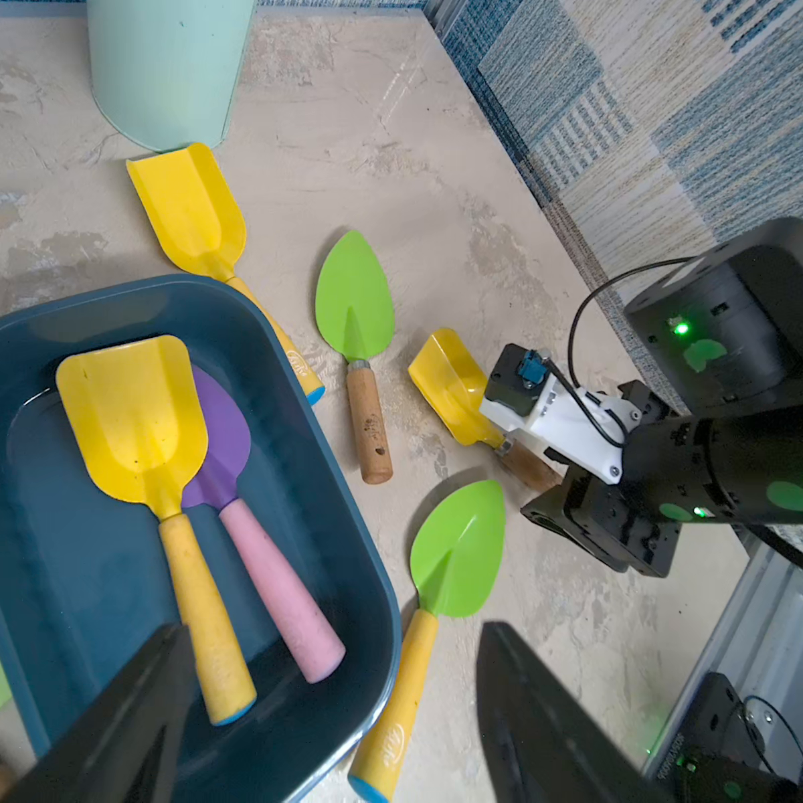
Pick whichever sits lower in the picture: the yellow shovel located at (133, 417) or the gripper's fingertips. The gripper's fingertips
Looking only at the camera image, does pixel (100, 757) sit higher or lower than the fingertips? Lower
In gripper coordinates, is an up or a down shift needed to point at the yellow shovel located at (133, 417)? Down
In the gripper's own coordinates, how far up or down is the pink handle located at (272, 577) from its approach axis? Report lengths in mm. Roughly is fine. 115 mm down
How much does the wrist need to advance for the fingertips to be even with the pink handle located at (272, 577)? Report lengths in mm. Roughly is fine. About 120 mm
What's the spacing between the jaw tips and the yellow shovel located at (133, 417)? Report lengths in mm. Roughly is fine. About 207 mm
